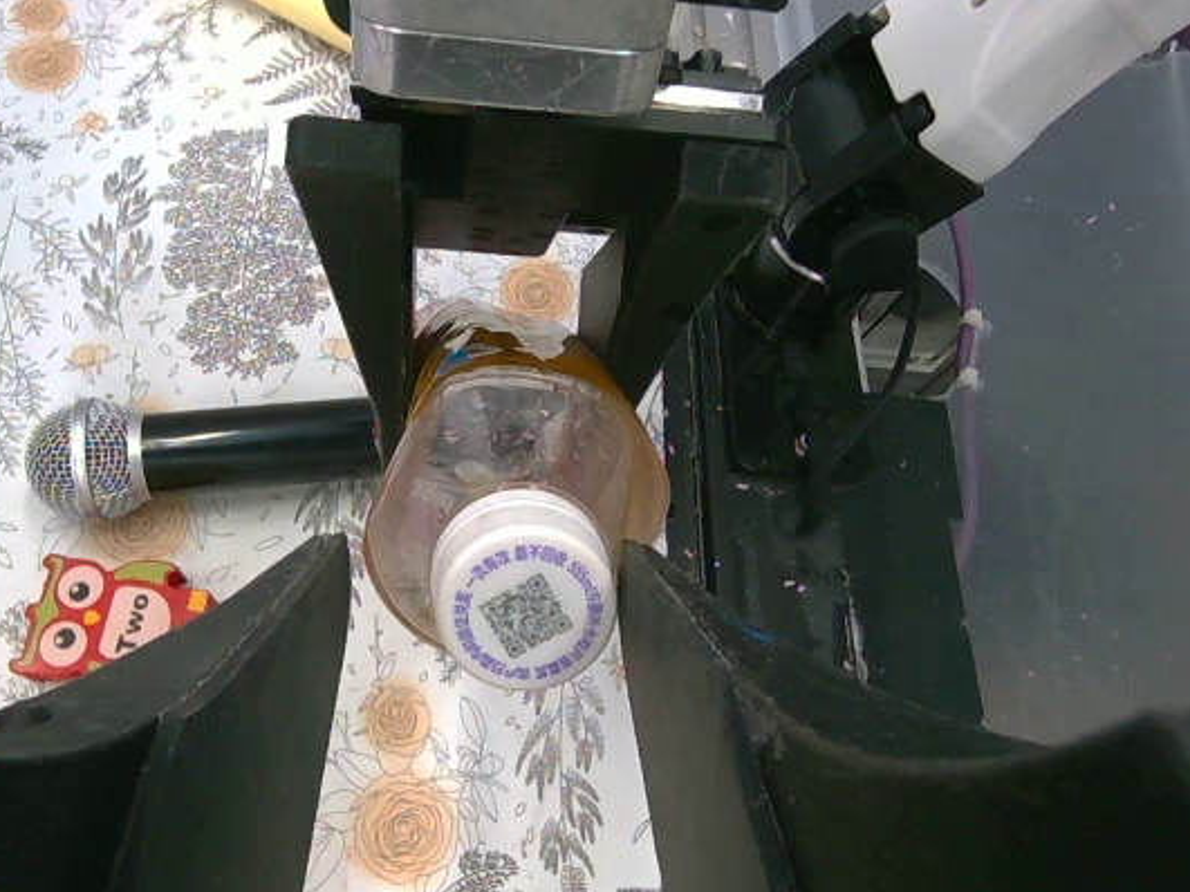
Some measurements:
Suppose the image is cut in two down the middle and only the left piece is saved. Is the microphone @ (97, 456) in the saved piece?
Yes.
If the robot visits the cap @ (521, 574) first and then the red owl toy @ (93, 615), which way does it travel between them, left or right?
Left.
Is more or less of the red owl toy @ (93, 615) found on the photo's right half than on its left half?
Less.
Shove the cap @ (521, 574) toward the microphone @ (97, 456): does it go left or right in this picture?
Left.
